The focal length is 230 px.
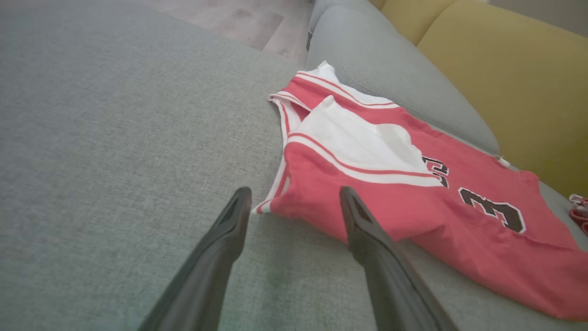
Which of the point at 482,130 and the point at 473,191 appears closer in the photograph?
the point at 473,191

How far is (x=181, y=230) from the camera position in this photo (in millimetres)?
122

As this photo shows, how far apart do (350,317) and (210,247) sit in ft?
0.323

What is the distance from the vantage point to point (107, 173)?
4.98 inches

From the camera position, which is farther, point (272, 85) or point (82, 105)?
point (272, 85)

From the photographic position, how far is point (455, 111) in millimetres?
599

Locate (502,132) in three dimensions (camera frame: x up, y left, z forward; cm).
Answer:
(13.8, -67.3, 69.3)

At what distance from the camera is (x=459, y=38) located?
1.033 meters

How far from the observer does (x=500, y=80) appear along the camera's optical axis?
2.480 ft

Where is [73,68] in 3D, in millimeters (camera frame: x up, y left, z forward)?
(86, 178, 171)

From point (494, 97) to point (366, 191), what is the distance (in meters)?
0.926

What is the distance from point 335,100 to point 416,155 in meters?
0.112

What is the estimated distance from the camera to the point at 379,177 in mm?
185

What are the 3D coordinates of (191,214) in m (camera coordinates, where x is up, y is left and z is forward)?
(-0.023, 0.059, 0.129)

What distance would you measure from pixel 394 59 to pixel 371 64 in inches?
5.40

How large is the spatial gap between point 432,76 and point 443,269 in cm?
76.6

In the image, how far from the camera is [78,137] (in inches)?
5.26

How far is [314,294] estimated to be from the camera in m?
0.126

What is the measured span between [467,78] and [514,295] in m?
1.040

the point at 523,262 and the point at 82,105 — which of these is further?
the point at 523,262

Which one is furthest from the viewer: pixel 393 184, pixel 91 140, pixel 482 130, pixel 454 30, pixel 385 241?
pixel 454 30

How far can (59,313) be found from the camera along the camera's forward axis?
0.087m

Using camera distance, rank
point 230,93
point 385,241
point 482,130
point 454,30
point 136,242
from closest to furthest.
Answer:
point 385,241 → point 136,242 → point 230,93 → point 482,130 → point 454,30
